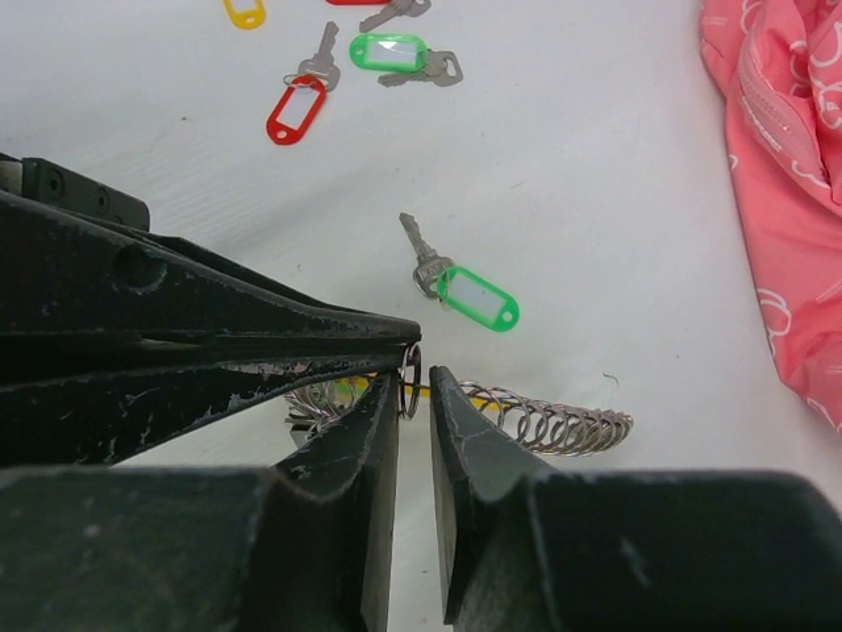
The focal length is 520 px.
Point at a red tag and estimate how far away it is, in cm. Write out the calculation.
Location: (291, 119)
Edges: (281, 100), (311, 121)
Apparent size = sqrt((311 - 281)^2 + (121 - 100)^2) = 37 px
True size ≈ 2.3 cm
Distance = focal length * true size / apparent size = 520 * 2.3 / 37 = 32.3 cm
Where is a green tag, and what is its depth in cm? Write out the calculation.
Location: (463, 290)
Edges: (439, 276), (516, 321)
Apparent size = sqrt((516 - 439)^2 + (321 - 276)^2) = 89 px
True size ≈ 4.8 cm
Distance = focal length * true size / apparent size = 520 * 4.8 / 89 = 28.0 cm
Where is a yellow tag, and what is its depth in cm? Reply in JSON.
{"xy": [246, 19], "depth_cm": 31.8}
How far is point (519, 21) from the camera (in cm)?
33.6
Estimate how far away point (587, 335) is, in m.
0.278
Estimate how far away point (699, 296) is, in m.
0.290
